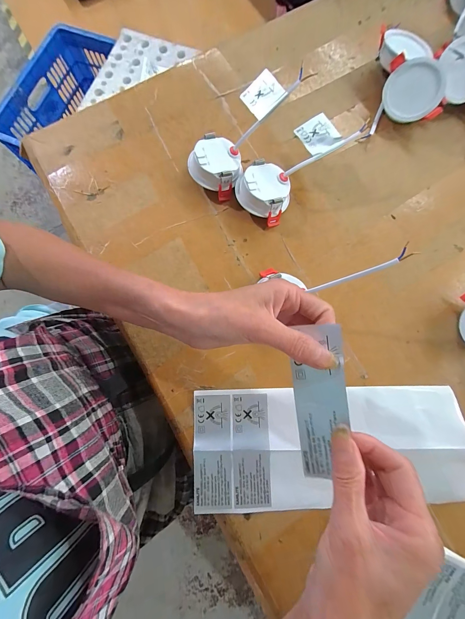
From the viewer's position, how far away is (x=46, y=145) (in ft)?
1.244

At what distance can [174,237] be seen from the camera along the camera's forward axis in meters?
0.348

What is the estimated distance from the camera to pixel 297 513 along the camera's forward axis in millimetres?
286

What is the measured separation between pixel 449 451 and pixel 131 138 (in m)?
0.554

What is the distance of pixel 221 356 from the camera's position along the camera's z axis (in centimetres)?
31.7

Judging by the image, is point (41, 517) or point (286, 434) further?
point (286, 434)

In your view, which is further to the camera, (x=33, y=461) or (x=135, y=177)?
(x=135, y=177)

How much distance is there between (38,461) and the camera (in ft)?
0.597

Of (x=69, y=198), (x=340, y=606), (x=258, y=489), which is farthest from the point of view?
(x=69, y=198)

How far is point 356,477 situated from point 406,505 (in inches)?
1.21

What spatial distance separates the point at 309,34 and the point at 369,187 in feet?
0.911

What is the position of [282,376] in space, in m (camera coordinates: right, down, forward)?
(0.059, 0.078, 0.312)

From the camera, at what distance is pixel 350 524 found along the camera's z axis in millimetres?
161

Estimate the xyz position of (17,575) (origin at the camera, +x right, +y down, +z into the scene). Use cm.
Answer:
(-12.3, 15.3, 15.3)

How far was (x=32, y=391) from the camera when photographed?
195mm

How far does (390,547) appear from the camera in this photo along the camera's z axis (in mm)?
156

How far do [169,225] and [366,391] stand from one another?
0.319 metres

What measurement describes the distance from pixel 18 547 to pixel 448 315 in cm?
45.1

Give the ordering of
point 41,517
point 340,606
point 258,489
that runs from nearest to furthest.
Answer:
1. point 340,606
2. point 41,517
3. point 258,489

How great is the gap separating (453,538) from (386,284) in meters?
0.283

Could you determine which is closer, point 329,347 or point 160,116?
point 329,347

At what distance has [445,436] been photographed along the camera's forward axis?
0.285 meters

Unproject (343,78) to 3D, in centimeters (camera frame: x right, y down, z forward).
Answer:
(16.5, -34.3, 39.5)
